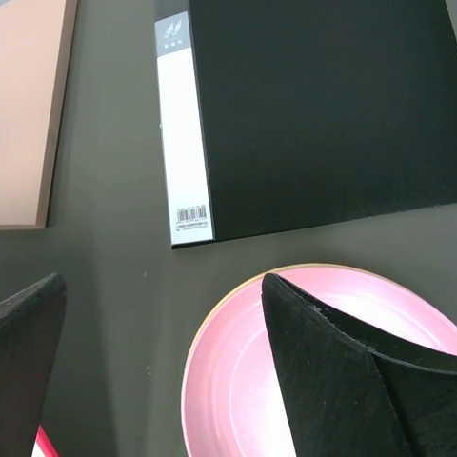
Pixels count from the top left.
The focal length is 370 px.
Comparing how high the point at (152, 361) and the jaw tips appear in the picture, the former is lower.
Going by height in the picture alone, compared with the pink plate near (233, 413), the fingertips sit higher.
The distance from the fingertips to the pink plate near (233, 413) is 18.6 cm.
